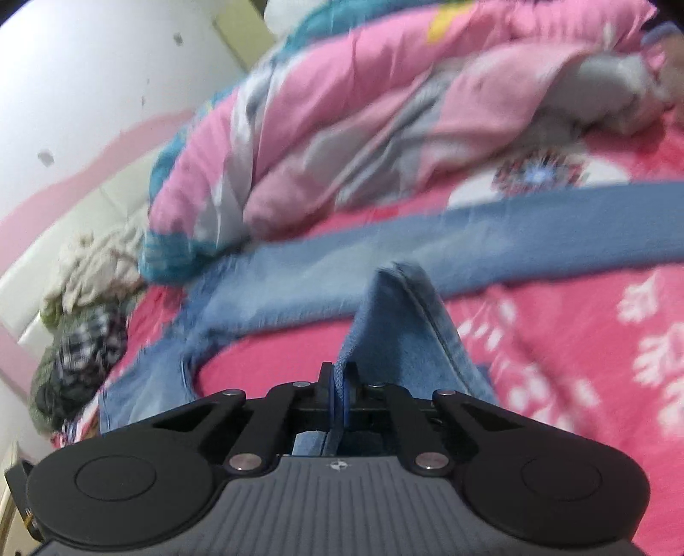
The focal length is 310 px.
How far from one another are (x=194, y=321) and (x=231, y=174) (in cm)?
23.2

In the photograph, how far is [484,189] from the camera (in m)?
0.351

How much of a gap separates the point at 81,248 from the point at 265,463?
0.950 m

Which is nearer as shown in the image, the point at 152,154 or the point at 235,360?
the point at 235,360

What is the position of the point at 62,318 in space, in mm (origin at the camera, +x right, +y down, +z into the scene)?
(-799, 67, 684)

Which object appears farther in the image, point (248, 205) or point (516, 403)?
point (248, 205)

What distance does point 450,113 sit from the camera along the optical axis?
36.1 centimetres

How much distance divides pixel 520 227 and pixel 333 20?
1.736ft

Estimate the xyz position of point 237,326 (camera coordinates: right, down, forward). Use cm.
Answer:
(-11.4, 3.5, 35.6)

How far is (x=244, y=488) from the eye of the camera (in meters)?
0.049

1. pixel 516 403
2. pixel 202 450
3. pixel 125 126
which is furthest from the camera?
pixel 125 126

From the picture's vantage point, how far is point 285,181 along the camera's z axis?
18.33 inches

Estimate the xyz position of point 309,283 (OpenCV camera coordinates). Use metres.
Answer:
(-0.032, -0.013, 0.353)

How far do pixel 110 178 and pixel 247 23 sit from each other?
139.2 centimetres

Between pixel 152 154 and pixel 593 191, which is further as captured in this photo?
pixel 152 154

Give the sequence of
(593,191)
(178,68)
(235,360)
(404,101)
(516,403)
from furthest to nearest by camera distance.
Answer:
(178,68) → (404,101) → (235,360) → (593,191) → (516,403)

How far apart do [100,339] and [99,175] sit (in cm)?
78.4

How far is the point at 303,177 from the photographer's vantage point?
46.3 cm

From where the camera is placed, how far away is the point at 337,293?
1.050 ft

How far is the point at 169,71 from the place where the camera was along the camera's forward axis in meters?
1.241

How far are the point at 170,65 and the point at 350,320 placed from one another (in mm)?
1831

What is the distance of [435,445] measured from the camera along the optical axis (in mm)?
62

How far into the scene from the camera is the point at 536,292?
0.201 metres
